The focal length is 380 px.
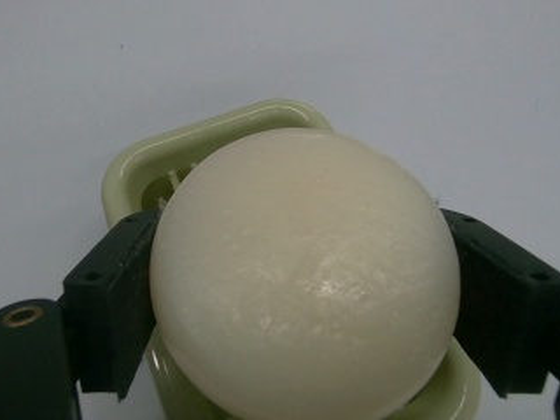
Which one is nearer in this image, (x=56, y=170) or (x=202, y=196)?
(x=202, y=196)

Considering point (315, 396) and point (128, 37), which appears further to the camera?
point (128, 37)

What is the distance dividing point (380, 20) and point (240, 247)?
19.3cm

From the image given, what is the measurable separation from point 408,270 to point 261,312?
0.092 ft

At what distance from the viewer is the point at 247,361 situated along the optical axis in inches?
2.52

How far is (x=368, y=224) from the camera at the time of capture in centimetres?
7.3

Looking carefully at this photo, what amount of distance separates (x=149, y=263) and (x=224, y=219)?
0.067ft

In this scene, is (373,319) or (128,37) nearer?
(373,319)

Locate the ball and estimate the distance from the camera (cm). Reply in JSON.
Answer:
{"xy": [305, 270], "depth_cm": 6.8}

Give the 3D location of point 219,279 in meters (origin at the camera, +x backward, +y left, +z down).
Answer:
(-0.068, 0.011, 0.013)

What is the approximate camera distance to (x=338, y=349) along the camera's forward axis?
2.53 inches

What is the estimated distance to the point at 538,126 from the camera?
189 mm

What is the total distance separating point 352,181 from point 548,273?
0.125 ft

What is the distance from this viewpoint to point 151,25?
0.199 meters

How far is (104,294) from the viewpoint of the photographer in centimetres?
6.3

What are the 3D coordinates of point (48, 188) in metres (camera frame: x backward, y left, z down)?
(-0.155, 0.099, -0.009)

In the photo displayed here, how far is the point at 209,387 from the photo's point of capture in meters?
0.066

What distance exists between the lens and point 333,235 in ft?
0.232
